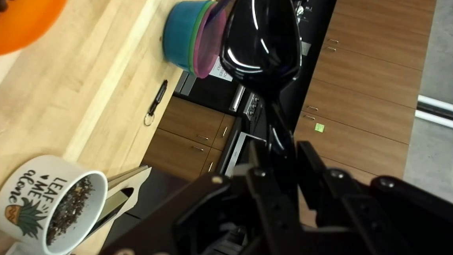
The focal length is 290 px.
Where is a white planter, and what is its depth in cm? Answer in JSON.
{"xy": [36, 184], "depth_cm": 24.1}
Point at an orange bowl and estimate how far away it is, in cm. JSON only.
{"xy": [40, 26], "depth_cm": 17.9}
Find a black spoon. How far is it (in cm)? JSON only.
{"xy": [259, 34], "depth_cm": 16.6}
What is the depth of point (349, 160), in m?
2.114
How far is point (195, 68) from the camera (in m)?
0.429
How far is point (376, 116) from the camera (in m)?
2.173
